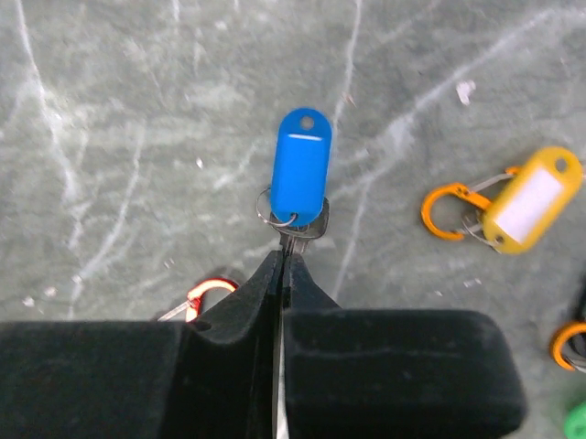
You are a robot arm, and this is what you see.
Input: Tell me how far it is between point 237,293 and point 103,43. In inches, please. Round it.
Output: That's roughly 5 in.
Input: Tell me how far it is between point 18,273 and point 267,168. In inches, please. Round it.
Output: That's roughly 5 in.
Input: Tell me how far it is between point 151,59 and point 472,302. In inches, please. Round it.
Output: That's roughly 7 in.
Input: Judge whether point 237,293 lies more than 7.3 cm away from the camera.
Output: yes
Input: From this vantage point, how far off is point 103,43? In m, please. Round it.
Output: Its depth is about 0.15 m.
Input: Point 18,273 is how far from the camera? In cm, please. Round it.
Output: The camera is 16 cm from point 18,273.
